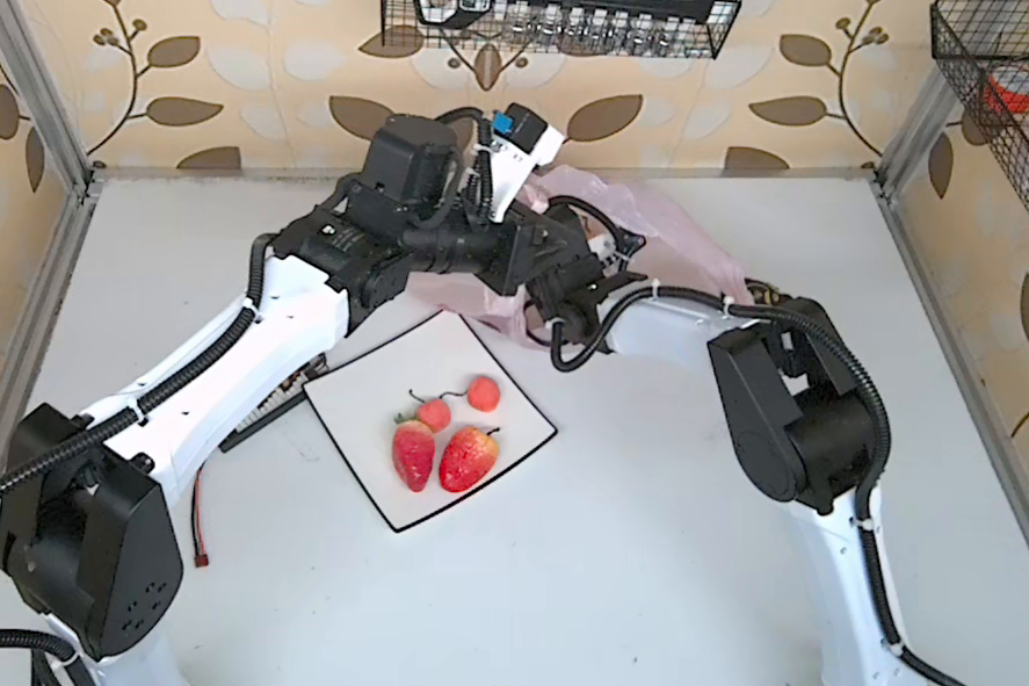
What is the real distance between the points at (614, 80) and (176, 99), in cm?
59.7
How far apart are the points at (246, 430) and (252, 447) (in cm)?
2.1
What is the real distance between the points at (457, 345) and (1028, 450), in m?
0.680
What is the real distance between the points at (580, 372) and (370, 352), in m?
0.343
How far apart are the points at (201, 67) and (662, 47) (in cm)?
59.3
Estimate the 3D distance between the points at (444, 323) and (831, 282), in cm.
50.1
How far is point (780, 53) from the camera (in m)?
1.112
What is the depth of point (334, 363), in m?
1.025
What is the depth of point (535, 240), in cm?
67.8
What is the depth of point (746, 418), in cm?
61.1
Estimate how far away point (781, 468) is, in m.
0.593
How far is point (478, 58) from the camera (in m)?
1.118
